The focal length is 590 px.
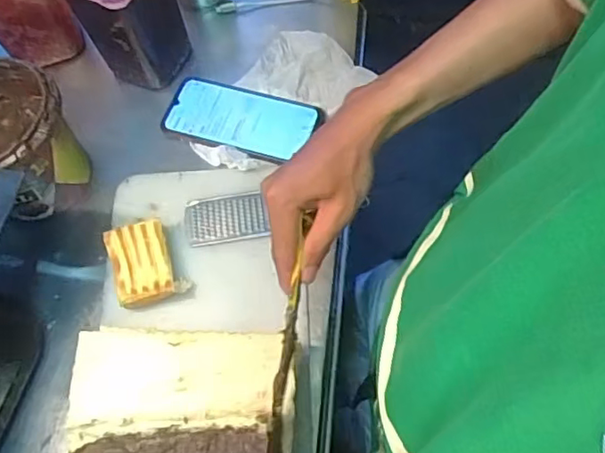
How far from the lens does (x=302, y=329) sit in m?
0.553

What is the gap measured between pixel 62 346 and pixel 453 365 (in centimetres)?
39.2

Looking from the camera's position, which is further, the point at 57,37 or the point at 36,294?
the point at 57,37

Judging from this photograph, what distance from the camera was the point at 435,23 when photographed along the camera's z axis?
5.495ft

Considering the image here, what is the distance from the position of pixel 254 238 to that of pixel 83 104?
0.897 ft

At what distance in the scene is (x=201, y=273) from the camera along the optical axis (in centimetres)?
57.9

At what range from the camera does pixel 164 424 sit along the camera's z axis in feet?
1.573

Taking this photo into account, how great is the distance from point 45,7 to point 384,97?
42.7cm

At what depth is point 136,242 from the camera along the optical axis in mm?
562

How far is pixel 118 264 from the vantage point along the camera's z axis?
21.76 inches

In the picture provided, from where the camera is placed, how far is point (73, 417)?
47.7cm

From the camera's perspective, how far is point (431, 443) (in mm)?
349

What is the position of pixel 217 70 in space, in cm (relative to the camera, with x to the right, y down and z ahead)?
(-10.0, -18.5, 69.0)

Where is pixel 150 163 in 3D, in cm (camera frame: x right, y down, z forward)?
(-16.5, -6.9, 63.9)

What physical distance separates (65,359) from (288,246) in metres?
0.262

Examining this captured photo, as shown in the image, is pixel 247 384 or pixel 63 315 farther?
pixel 63 315

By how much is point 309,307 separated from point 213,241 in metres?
0.119

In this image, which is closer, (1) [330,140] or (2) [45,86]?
(1) [330,140]

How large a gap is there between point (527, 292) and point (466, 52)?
0.752 feet

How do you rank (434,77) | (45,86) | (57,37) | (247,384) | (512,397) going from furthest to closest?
(57,37), (45,86), (247,384), (434,77), (512,397)

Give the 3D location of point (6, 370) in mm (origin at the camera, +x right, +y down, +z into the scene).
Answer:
(-253, 123, 516)

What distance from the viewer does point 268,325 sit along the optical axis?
562 mm

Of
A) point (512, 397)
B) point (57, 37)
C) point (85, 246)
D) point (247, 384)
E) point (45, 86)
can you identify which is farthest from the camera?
point (57, 37)
